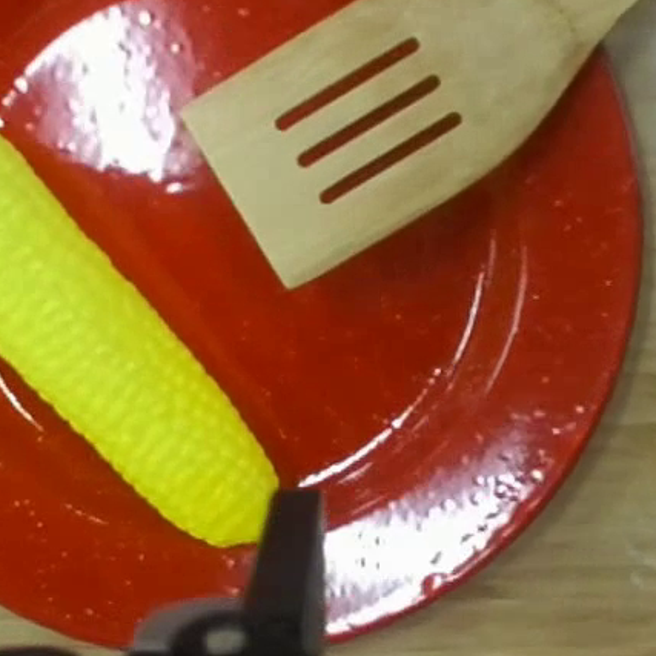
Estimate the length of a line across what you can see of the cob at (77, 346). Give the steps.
Physical span ≈ 4.0 cm
Edge pixels: (33, 391), (135, 289)
Apparent span = sqrt((135 - 33)^2 + (391 - 289)^2) = 144 px
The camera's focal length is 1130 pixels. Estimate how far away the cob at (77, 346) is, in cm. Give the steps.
Depth = focal length * physical span / apparent span = 1130 * 4.0 / 144 = 31.4 cm
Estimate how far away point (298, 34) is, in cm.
33.4
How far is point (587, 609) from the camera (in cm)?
36.6
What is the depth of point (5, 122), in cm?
34.0
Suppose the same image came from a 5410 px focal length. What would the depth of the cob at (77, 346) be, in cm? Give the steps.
Depth = focal length * physical span / apparent span = 5410 * 4.0 / 144 = 150.3 cm
